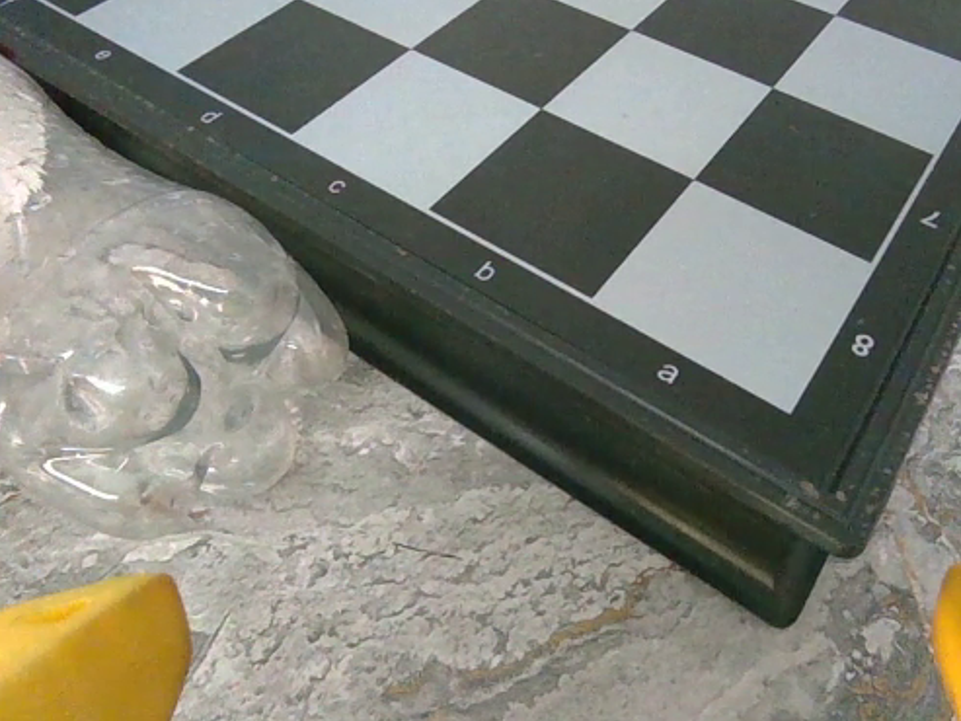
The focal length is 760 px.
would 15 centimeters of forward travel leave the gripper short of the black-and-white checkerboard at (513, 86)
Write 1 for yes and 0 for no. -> 0
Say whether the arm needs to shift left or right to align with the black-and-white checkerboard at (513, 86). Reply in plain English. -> To line up with the black-and-white checkerboard at (513, 86), the gripper must shift left.
